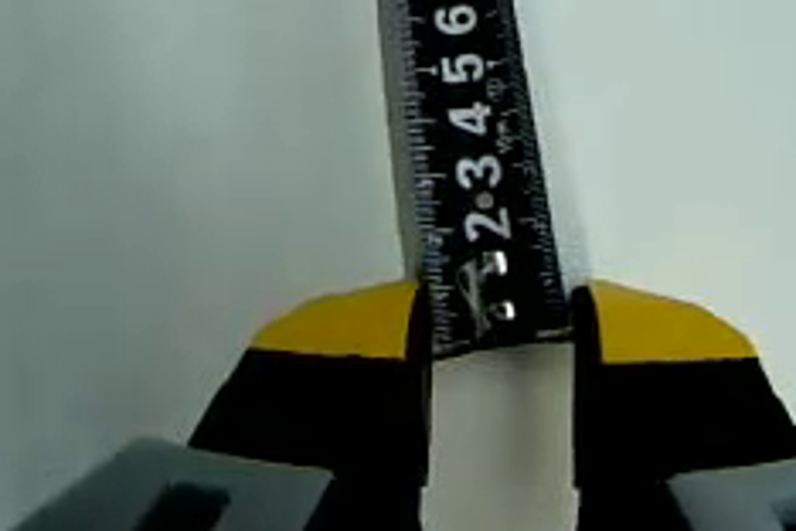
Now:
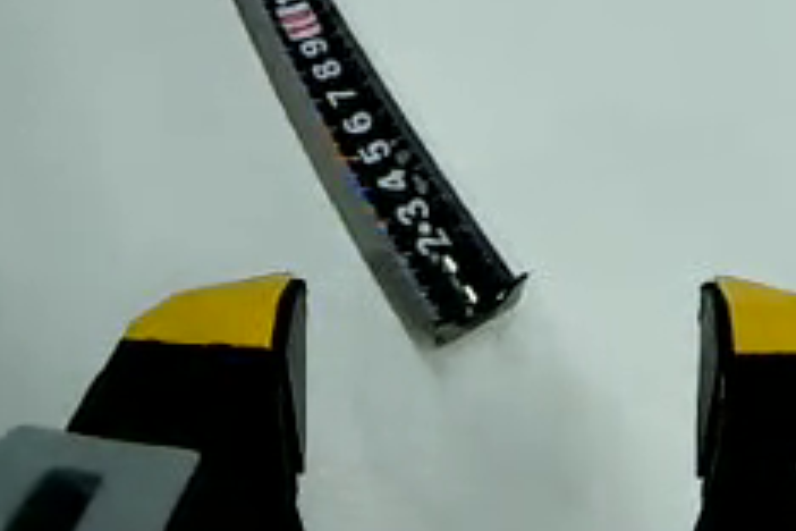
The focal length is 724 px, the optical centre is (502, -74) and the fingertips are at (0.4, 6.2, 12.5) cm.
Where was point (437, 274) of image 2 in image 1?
[468, 274]
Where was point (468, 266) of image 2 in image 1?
[520, 275]
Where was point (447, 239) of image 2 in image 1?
[507, 229]
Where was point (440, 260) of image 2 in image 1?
[487, 254]
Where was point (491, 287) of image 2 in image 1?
[534, 316]
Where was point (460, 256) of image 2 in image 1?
[516, 259]
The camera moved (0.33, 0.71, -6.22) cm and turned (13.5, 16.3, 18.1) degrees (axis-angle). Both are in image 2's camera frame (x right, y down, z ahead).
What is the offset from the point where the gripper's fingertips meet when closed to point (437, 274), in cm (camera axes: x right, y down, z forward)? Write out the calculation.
Match in image 1: (468, 274)
Lens distortion: large, but it mostly cancels out here
Without the rotation = (468, 274) rotated by (-13.5, -16.3, -18.1) degrees = (399, 560)
Shift in y = 560 - 274 = 286 px
Pixels from centre = 560 - (-74) = 634 px
Depth = (focal length * move down - pixels from centre * move ahead) / shift = (724 * 0.71 - 634 * (-6.22)) / 286 = (514.04 - (-3943.48)) / 286 = 4457.52 / 286 = 15.6 cm
Right of the camera ≈ -1.5 cm
Down from the camera ≈ 8.2 cm
From the fingertips = (right, down, depth) - fingertips = (-1.5, 8.2, 15.6) - (0.4, 6.2, 12.5) = (-1.9, 2.0, 3.1) cm
Would the fingertips close on that exact spot? no
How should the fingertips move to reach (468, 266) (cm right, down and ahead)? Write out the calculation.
Match in image 1: (520, 275)
Lens distortion: large, but it mostly cancels out here
Without the rotation = (520, 275) rotated by (-13.5, -16.3, -18.1) degrees = (458, 528)
Shift in y = 528 - 266 = 262 px
Pixels from centre = 528 - (-74) = 602 px
Depth = (focal length * move down - pixels from centre * move ahead) / shift = (724 * 0.71 - 602 * (-6.22)) / 262 = (514.04 - (-3744.44)) / 262 = 4258.48 / 262 = 16.3 cm
Right of the camera ≈ -0.8 cm
Down from the camera ≈ 8.3 cm
From the fingertips = (right, down, depth) - fingertips = (-0.8, 8.3, 16.3) - (0.4, 6.2, 12.5) = (-1.2, 2.1, 3.8) cm
Would the fingertips close on that exact spot? no
